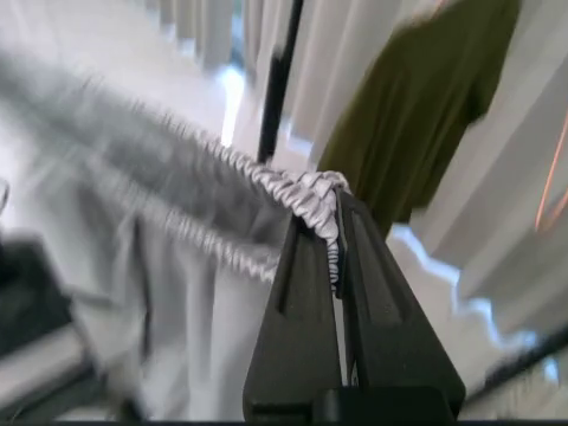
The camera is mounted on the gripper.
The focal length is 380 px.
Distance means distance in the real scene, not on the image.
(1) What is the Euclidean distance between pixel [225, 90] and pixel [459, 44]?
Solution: ~1.63 m
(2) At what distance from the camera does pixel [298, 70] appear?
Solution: ~1.63 m
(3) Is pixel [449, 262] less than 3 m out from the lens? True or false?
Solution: True
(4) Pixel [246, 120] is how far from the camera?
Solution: ~1.89 m
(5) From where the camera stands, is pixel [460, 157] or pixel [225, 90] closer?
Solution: Pixel [460, 157]
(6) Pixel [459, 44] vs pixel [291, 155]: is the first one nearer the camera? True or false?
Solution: True
